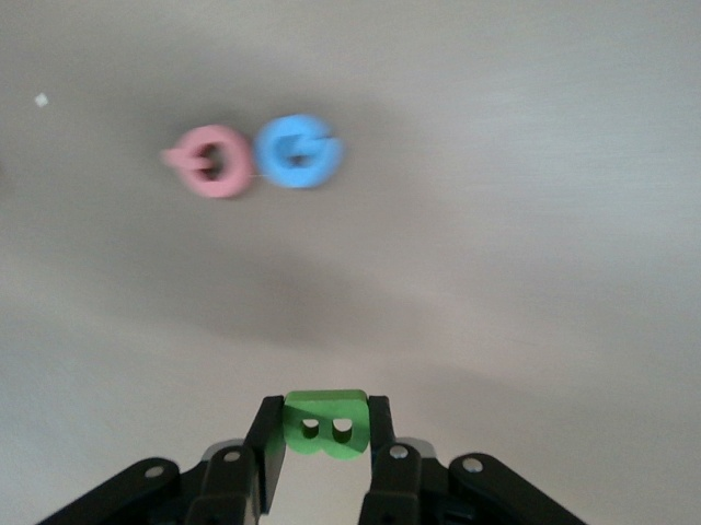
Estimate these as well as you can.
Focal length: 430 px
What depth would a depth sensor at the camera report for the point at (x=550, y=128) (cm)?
18.3 cm
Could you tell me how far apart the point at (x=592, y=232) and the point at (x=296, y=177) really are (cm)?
13.8 cm
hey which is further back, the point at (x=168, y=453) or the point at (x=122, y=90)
the point at (x=168, y=453)
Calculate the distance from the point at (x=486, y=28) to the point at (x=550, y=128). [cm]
5.0 cm
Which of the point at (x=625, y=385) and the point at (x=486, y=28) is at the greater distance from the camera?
the point at (x=625, y=385)
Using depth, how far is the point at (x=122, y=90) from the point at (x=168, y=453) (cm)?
20.8 cm
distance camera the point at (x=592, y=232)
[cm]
19.4 cm
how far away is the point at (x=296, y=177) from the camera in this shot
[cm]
19.3 cm
